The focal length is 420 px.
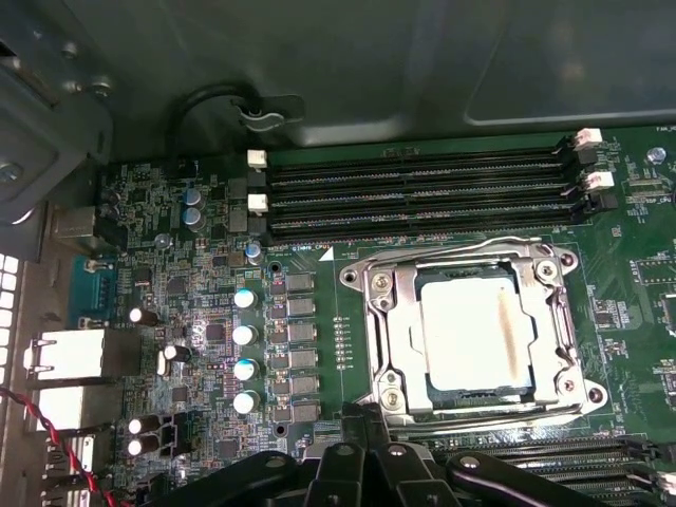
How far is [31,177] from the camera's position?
12.9 cm

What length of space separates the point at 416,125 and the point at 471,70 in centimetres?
3.7

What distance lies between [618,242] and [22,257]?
23.8cm

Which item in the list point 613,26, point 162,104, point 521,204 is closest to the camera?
point 613,26

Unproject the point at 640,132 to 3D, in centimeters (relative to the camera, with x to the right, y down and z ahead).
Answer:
(14.3, -6.0, 19.6)

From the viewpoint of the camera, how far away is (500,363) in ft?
0.533

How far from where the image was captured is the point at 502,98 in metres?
0.174

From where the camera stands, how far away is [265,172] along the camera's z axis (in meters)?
0.178

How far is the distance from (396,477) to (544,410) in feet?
0.306

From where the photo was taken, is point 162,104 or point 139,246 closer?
point 162,104

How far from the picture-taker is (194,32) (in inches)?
5.15

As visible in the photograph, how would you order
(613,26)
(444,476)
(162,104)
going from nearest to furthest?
(444,476) → (613,26) → (162,104)

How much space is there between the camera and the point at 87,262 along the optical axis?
0.581 feet

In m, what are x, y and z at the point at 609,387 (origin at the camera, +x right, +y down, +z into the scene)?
(0.110, 0.052, 0.167)

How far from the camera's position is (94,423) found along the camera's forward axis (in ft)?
0.491

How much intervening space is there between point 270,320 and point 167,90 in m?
0.098

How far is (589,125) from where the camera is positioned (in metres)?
0.195

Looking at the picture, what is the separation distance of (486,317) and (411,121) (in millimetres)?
91

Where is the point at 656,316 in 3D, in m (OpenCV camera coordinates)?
(0.134, 0.024, 0.174)

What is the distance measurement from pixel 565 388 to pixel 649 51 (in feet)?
0.425

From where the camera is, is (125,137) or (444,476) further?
(125,137)

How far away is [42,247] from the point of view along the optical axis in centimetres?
15.6
